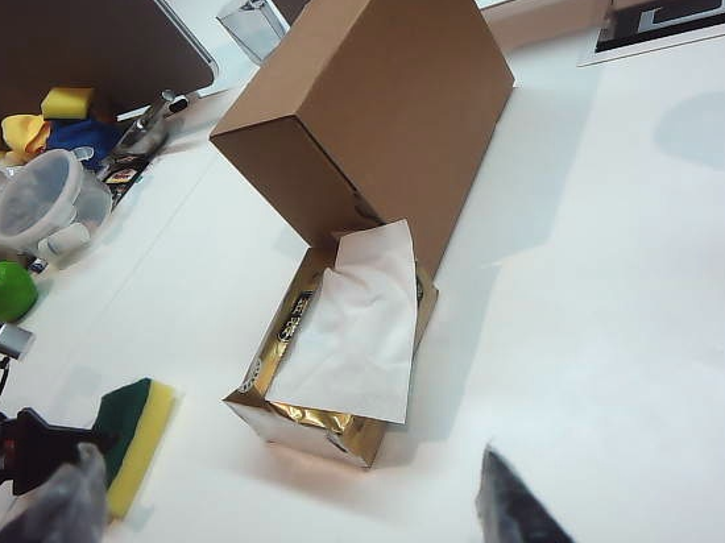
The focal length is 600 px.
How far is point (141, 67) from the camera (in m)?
1.007
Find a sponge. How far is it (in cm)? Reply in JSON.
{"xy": [63, 102], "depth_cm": 108.0}
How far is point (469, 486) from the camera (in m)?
0.331
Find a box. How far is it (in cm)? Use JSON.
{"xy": [360, 128], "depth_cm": 39.1}
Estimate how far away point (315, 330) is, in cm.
39.1
